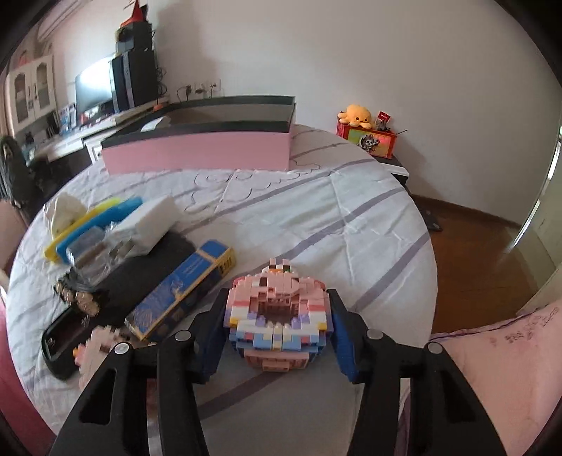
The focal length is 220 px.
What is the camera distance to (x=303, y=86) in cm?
102.4

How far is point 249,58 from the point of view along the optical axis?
915mm

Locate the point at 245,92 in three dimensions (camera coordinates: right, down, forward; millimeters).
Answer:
(-189, -891, 1076)

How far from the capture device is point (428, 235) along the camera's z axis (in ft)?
0.547

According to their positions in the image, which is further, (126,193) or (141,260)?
(126,193)

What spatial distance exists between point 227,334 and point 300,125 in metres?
0.393

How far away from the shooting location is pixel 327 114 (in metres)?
1.135

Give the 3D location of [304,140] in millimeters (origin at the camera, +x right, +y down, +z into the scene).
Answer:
(42, -154, 308)

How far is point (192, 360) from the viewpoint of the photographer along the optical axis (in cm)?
6.3

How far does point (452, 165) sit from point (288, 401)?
1.860 metres

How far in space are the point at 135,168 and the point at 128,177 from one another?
0.056 ft

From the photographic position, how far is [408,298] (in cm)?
11.9

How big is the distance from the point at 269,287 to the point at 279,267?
20 mm

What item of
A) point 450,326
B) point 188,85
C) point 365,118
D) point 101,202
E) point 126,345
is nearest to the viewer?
point 126,345

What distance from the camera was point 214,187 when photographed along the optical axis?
0.685 ft

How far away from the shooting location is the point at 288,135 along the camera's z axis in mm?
208

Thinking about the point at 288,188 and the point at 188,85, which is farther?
the point at 188,85

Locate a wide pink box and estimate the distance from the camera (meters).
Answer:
[196,154], 0.229 meters
